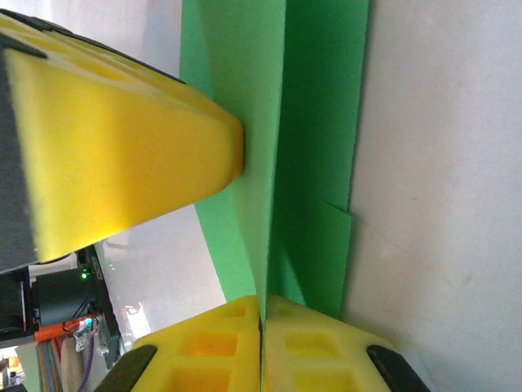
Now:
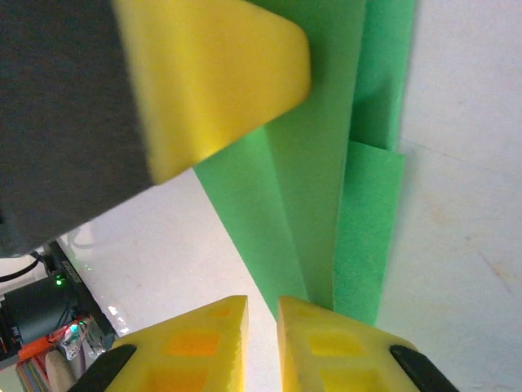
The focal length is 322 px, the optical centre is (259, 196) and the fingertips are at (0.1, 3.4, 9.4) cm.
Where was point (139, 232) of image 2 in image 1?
[158, 242]
